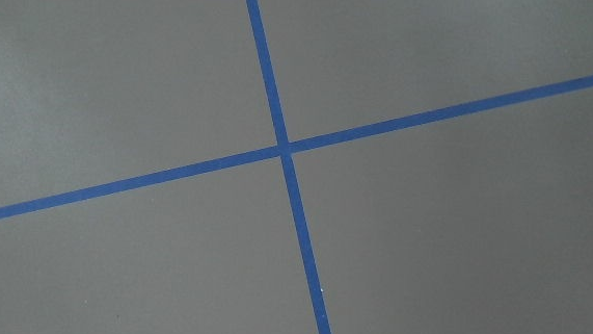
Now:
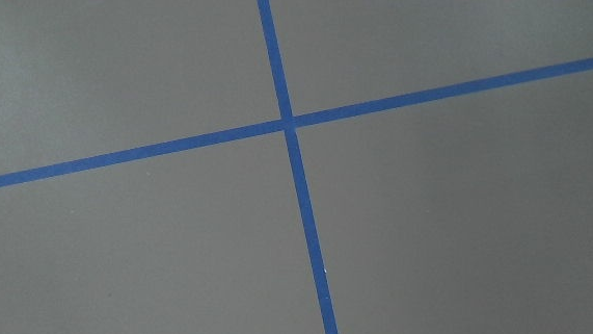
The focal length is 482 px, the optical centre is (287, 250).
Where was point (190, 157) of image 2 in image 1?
[192, 183]
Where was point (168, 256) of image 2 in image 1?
[172, 278]
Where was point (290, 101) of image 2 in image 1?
[285, 127]
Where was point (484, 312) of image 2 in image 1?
[476, 328]
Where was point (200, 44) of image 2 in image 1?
[201, 76]
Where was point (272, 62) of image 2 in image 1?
[268, 92]
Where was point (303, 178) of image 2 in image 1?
[300, 201]
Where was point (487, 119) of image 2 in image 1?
[476, 141]
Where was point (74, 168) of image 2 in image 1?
[83, 195]
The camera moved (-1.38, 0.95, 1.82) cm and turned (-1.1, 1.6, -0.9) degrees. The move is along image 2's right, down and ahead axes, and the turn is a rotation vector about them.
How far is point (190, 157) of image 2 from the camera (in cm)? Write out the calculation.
In image 1: (192, 183)
Lens distortion: small
Without the rotation = (192, 183) rotated by (1.1, -1.6, 0.9) degrees = (179, 172)
Disparity in y = 172 - 157 = 15 px
Pixels from centre = 172 - 250 = -78 px
Depth = (focal length · move down - pixels from centre · move ahead) / disparity = (482 · 0.95 - (-78) · 1.82) / 15 = (457.9 - (-141.96)) / 15 = 599.86 / 15 = 40.0 cm
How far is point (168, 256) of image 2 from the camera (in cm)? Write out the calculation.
In image 1: (172, 278)
Lens distortion: small
Without the rotation = (172, 278) rotated by (1.1, -1.6, 0.9) degrees = (157, 267)
Disparity in x = 157 - 168 = -11 px
Pixels from centre = 157 - 287 = -130 px
Depth = (focal length · move right - pixels from centre · move ahead) / disparity = (482 · (-1.38) - (-130) · 1.82) / (-11) = (-665.16 - (-236.6)) / (-11) = -428.56 / (-11) = 39.0 cm
